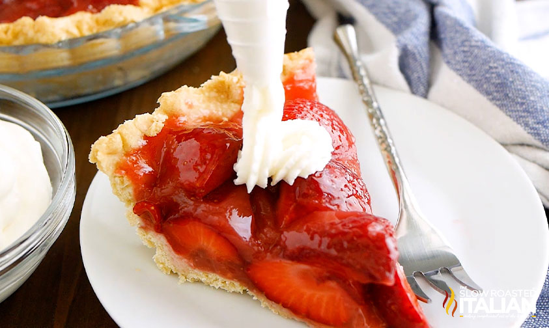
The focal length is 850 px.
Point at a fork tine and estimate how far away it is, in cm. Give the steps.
Pixel: (462, 277)
Edge pixels: (444, 267), (481, 291)
Span in the image = sqrt((481 - 444)^2 + (291 - 267)^2) = 44 px
Actual span: about 1.8 cm
Distance = focal length * actual span / span in the image = 850 * 1.8 / 44 = 34.8 cm
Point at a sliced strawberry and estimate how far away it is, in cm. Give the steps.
Pixel: (344, 245)
Edge pixels: (283, 232), (396, 256)
Span in the image = sqrt((396 - 283)^2 + (256 - 232)^2) = 116 px
Actual span: about 4.5 cm
Distance = focal length * actual span / span in the image = 850 * 4.5 / 116 = 33.0 cm
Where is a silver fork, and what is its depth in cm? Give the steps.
Pixel: (410, 219)
Edge pixels: (340, 26), (443, 293)
Span in the image = sqrt((443 - 340)^2 + (293 - 26)^2) = 286 px
Actual span: about 12.4 cm
Distance = focal length * actual span / span in the image = 850 * 12.4 / 286 = 36.9 cm
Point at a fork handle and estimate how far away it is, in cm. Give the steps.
Pixel: (372, 109)
Edge pixels: (341, 25), (405, 197)
Span in the image = sqrt((405 - 341)^2 + (197 - 25)^2) = 184 px
Actual span: about 9.4 cm
Distance = focal length * actual span / span in the image = 850 * 9.4 / 184 = 43.4 cm
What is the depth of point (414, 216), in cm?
37.4
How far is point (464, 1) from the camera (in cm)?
50.1
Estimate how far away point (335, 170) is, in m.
0.353
